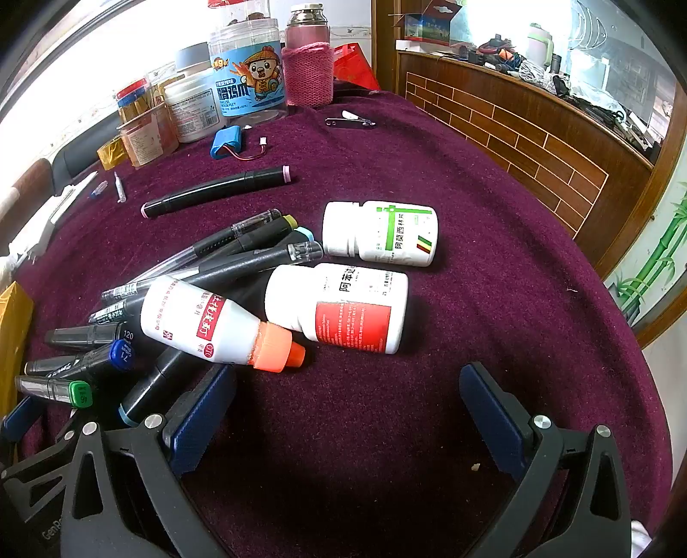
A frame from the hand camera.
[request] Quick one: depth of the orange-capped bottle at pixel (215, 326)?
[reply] It's roughly 9.0 cm from the lens.
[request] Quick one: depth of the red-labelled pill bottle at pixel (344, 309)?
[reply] It's roughly 9.5 cm from the lens.
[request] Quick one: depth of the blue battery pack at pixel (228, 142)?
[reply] It's roughly 23.7 cm from the lens.
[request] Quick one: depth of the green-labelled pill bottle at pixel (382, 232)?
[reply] It's roughly 12.6 cm from the lens.
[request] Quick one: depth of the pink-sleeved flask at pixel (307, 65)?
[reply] It's roughly 27.0 cm from the lens.
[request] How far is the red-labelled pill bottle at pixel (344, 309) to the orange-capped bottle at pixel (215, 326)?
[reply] 4.9 cm
